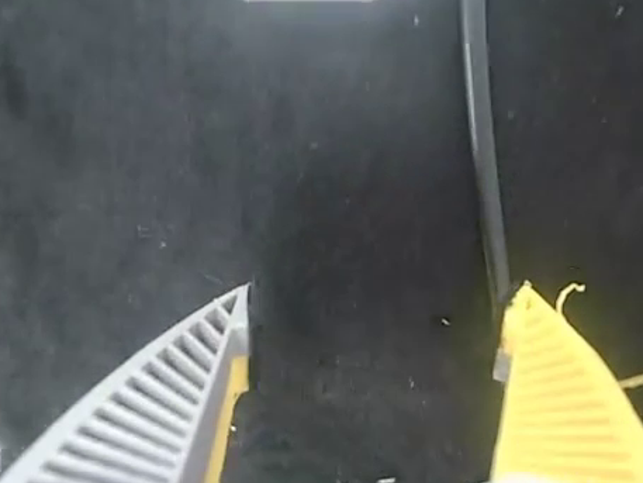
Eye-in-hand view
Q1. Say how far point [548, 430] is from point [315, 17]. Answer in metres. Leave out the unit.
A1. 0.082

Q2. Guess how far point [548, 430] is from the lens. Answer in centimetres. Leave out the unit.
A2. 9.1

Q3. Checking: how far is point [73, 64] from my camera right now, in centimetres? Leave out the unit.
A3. 12.0

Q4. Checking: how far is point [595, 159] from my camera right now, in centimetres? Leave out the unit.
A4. 13.2

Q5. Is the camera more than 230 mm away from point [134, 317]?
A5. No

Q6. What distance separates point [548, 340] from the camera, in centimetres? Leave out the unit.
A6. 11.0

